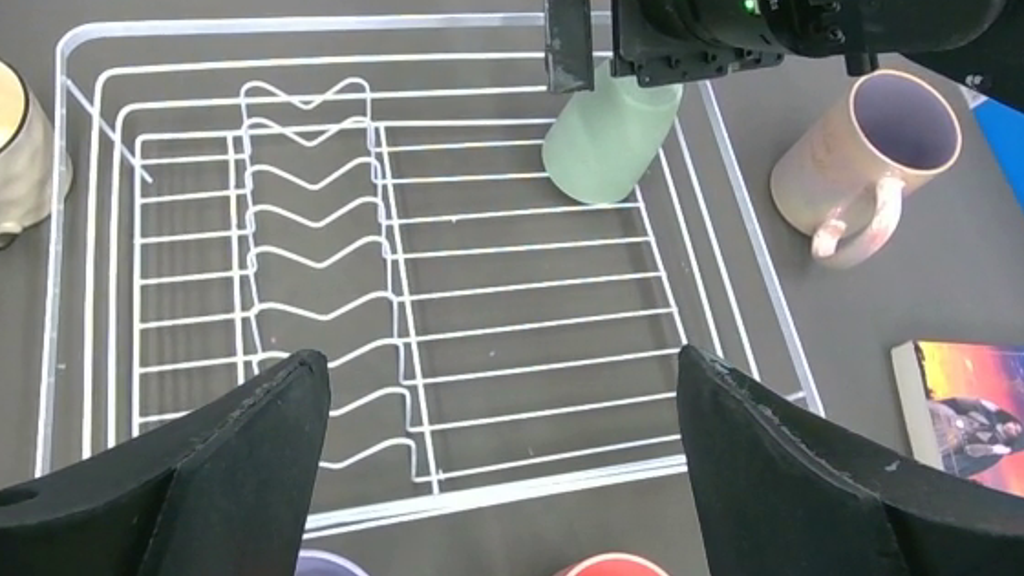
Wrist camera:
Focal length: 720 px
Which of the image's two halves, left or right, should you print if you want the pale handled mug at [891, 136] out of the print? left
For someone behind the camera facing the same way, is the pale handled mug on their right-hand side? yes
